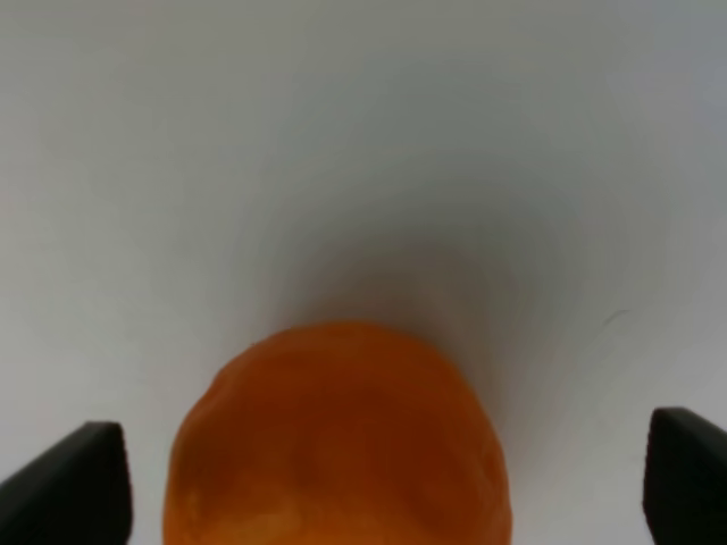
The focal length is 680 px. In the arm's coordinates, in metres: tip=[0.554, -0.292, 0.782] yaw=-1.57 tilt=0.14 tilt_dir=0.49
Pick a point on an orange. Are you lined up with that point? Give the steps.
Orange: at (334, 443)
Where the gripper would land: (388, 453)
Gap right in the picture ~ -0.009 m
Gap up in the picture ~ 0.003 m
Picture right, in the arm's axes = (cos(yaw), sin(yaw)) = (cos(-1.57), sin(-1.57)) = (0.001, -1.000)
Picture up, in the arm's axes = (-sin(yaw), cos(yaw)) = (1.000, 0.001)
Move = gap right * picture right + gap up * picture up = -0.009 * (0.001, -1.000) + 0.003 * (1.000, 0.001) = (0.003, 0.009) m
Target = tip + move = (0.554, -0.292) + (0.003, 0.009) = (0.557, -0.283) m
Distance to move = sqrt(0.003**2 + 0.009**2) = 0.009 m
Lined up (within 0.02 m)? 0.009 < 0.02, so yes
